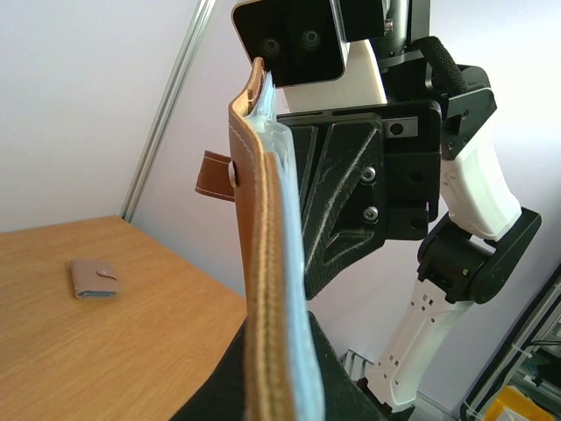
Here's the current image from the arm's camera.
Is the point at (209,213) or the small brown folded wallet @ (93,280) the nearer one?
The small brown folded wallet @ (93,280).
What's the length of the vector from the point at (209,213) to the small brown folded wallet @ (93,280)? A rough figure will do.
352 millimetres.
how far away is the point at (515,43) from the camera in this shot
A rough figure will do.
686 millimetres.
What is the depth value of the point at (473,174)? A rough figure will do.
328 millimetres.
